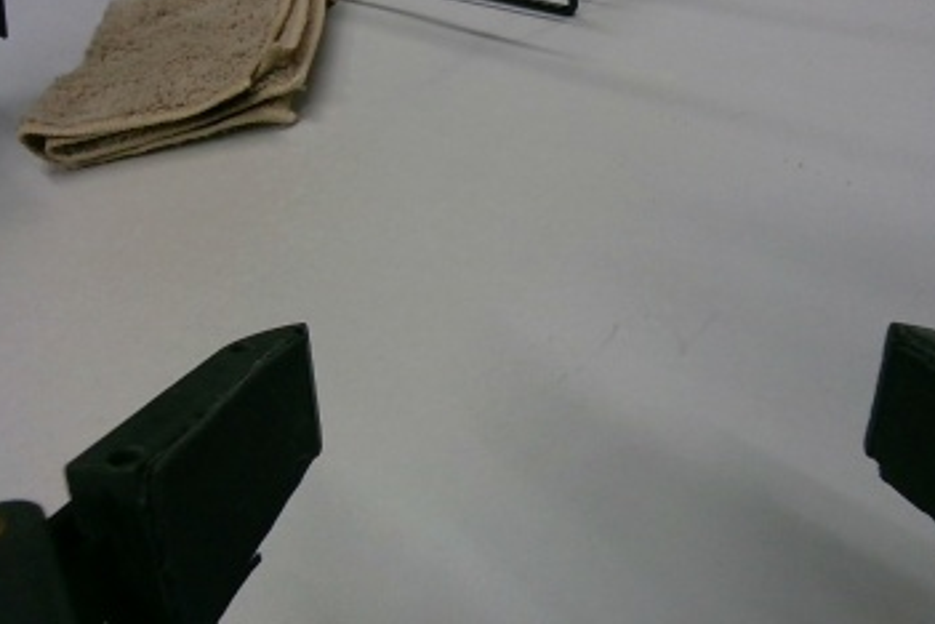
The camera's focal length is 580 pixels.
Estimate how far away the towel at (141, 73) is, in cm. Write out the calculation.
True span ~ 14.2 cm
Edge pixels: (41, 94), (320, 36)
Span in pixels = sqrt((320 - 41)**2 + (94 - 36)**2) = 285 px
Distance from the camera = focal length * true span / span in pixels = 580 * 14.2 / 285 = 28.9 cm
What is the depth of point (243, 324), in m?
0.184
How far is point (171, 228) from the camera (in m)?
0.222
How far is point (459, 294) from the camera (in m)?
0.173
